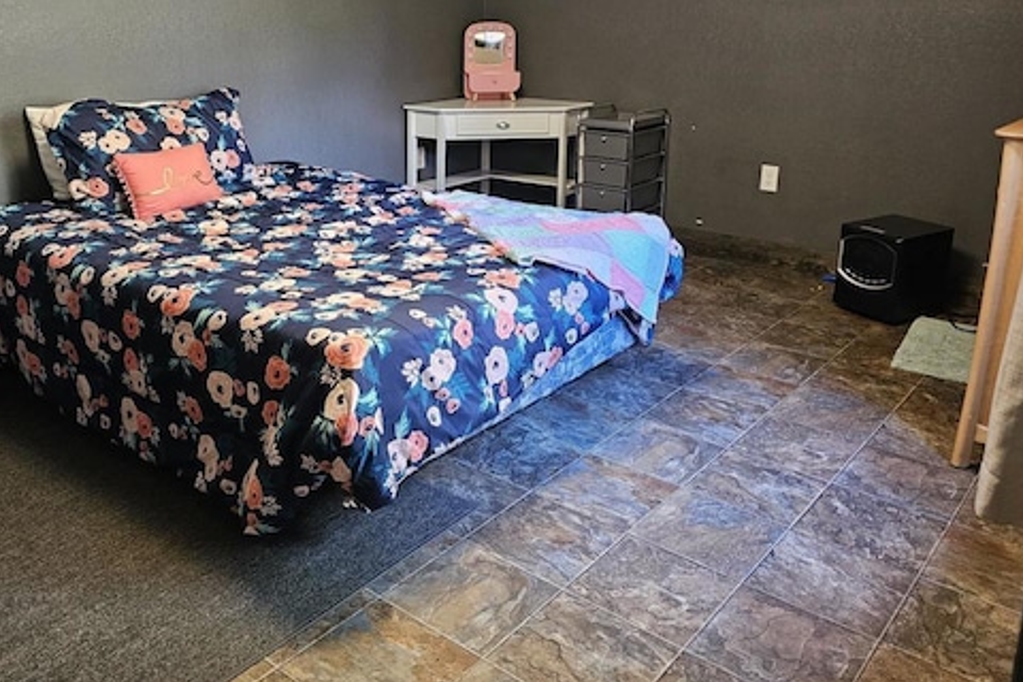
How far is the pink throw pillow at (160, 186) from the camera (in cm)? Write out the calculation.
Endpoints: (124, 190), (211, 165)
True span ≈ 32.3 cm
Span in the image = √((211 - 124)² + (190 - 165)²) = 91 px
Focal length ≈ 870 px
Distance from the camera = focal length · true span / span in the image = 870 · 32.3 / 91 = 308.8 cm
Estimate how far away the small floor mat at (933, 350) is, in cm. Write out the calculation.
Endpoints: (900, 341), (972, 357)
True span ≈ 26.7 cm
Span in the image = √((972 - 900)² + (357 - 341)²) = 74 px
Distance from the camera = focal length · true span / span in the image = 870 · 26.7 / 74 = 313.9 cm
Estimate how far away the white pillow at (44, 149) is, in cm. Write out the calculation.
Endpoints: (57, 103), (55, 199)
True span ≈ 34.8 cm
Span in the image = √((57 - 55)² + (199 - 103)²) = 96 px
Distance from the camera = focal length · true span / span in the image = 870 · 34.8 / 96 = 315.4 cm
